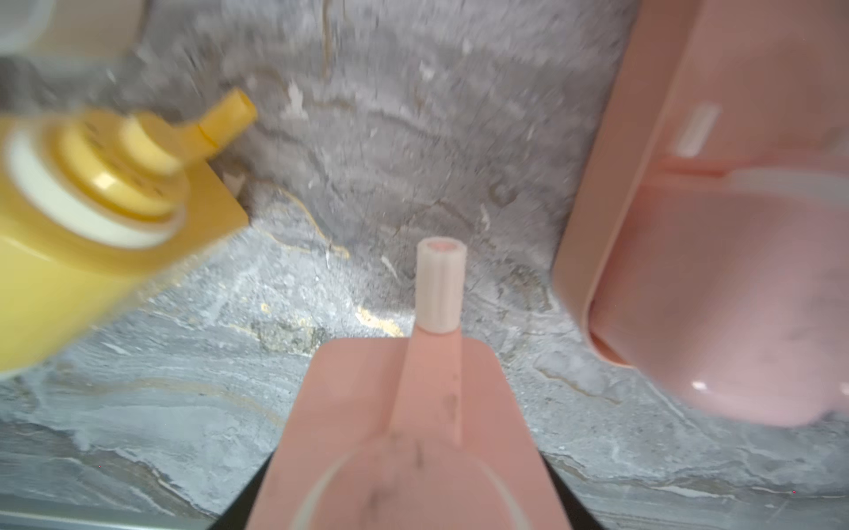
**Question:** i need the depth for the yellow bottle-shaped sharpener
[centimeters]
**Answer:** It's about 7.3 centimeters away.

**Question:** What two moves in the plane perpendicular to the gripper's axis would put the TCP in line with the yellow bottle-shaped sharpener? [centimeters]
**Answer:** Needs 7.2 centimeters to the left and 6.7 centimeters up to point at the yellow bottle-shaped sharpener.

